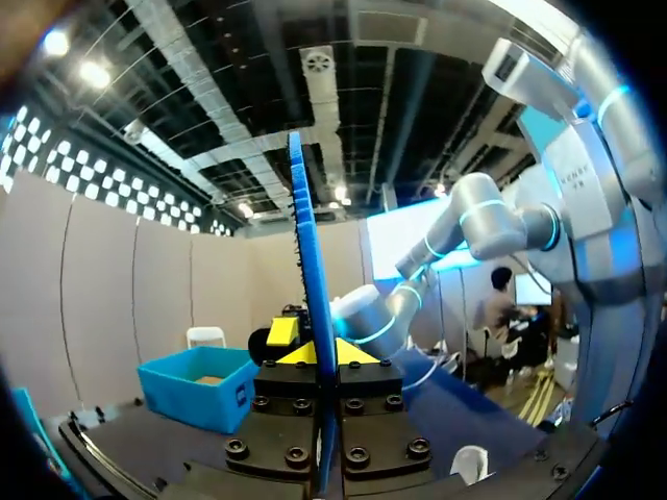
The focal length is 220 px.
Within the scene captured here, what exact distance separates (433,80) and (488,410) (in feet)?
19.206

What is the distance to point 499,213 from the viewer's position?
34.1 centimetres

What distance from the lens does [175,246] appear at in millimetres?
1972

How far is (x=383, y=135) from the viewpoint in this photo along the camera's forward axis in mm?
5494

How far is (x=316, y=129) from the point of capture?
4.965m

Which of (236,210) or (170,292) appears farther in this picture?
(236,210)

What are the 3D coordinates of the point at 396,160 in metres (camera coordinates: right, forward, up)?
(2.014, 6.204, 2.927)

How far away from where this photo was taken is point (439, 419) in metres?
0.364

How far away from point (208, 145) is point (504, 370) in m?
7.647

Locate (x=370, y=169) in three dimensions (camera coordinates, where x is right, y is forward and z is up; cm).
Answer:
(126.1, 671.5, 279.2)

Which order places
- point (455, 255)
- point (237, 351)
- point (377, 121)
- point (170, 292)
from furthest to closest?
point (377, 121) > point (170, 292) > point (455, 255) > point (237, 351)

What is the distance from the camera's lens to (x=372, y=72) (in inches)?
142.68

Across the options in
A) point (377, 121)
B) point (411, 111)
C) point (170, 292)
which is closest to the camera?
point (170, 292)

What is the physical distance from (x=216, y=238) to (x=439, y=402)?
2764 mm

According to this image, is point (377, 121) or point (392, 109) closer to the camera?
point (392, 109)

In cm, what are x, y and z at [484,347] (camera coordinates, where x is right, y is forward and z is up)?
(136.5, 150.1, -82.7)

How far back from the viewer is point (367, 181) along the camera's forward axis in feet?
23.670

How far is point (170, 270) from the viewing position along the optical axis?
189.0 cm

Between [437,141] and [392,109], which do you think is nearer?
[392,109]

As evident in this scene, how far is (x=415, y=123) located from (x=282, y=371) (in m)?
6.507

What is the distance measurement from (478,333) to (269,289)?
2385mm

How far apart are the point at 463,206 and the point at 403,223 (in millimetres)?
1648

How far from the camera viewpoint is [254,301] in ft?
8.895
